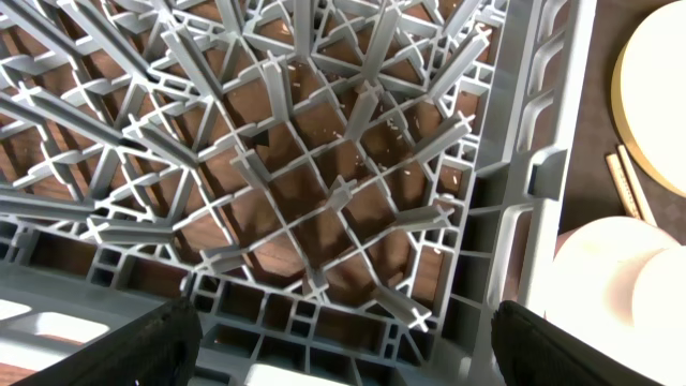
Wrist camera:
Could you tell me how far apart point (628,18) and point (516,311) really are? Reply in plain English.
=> Between point (628,18) and point (516,311), the distance is 36 cm.
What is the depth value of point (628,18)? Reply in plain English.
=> The distance from the camera to point (628,18) is 31 cm.
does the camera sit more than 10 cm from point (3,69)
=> yep
